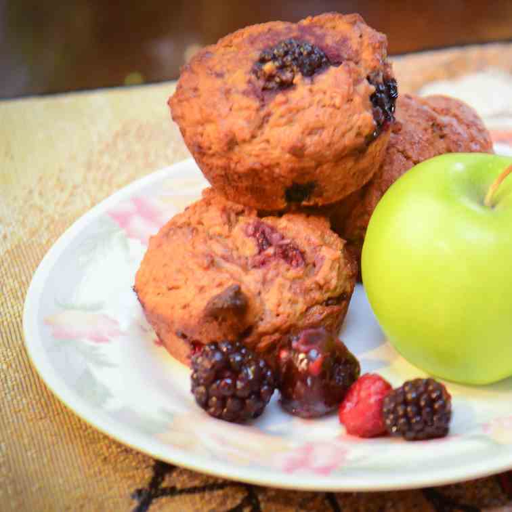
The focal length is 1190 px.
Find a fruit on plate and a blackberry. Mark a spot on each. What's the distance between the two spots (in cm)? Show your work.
Fruit on plate: pixel (315, 372), depth ≈ 33.8 cm
Blackberry: pixel (231, 381), depth ≈ 33.4 cm
Difference across the image ≈ 2.4 cm
Depth difference = 33.8 − 33.4 = 0.4 cm
Distance = √(difference across the image² + depth difference²) = √(2.4² + 0.4²) = 2.4 cm
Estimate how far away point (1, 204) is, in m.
0.479
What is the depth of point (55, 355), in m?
0.355
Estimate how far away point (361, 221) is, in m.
0.393
